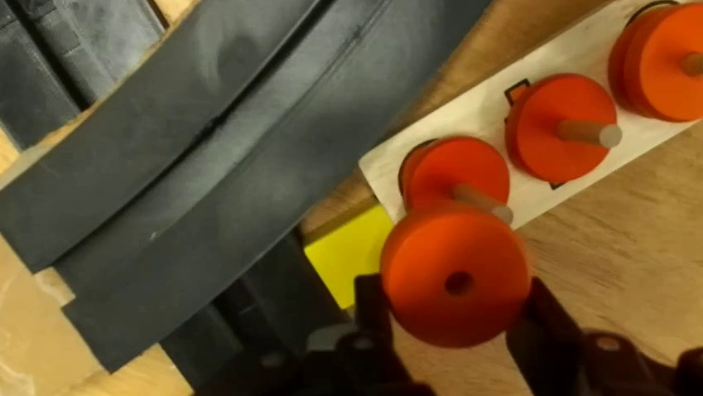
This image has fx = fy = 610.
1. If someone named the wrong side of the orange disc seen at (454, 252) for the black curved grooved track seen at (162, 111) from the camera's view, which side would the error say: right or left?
Right
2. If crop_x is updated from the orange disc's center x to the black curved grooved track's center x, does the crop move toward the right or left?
Left
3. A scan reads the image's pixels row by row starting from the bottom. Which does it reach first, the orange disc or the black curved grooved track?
The orange disc
